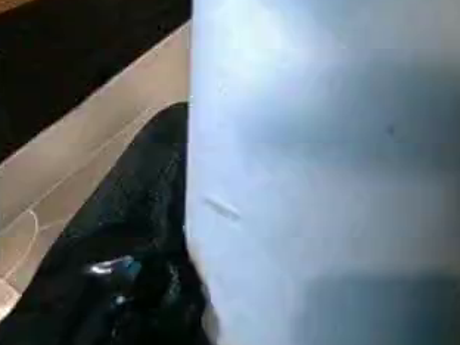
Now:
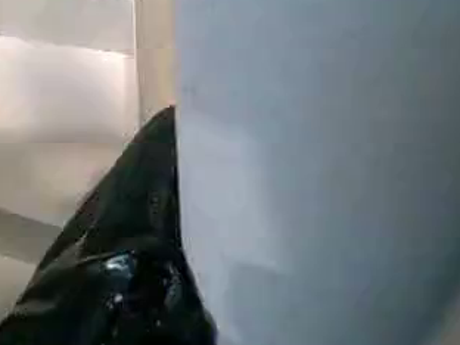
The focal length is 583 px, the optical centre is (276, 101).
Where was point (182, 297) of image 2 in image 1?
on the gripper
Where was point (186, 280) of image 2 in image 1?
on the gripper
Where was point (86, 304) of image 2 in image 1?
on the gripper
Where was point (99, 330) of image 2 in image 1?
on the gripper
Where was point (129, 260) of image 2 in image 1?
on the gripper
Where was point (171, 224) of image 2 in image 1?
on the gripper
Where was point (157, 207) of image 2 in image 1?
on the gripper
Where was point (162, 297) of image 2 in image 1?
on the gripper
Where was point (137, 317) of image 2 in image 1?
on the gripper
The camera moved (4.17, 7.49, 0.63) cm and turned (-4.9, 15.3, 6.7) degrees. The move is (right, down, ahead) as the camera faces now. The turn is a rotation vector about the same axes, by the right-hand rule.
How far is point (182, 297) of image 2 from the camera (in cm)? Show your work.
Match in image 1: it moves with the camera, so can't triangulate
Depth ≈ 7.1 cm
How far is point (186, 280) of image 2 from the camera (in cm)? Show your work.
Match in image 1: it moves with the camera, so can't triangulate
Depth ≈ 7.1 cm
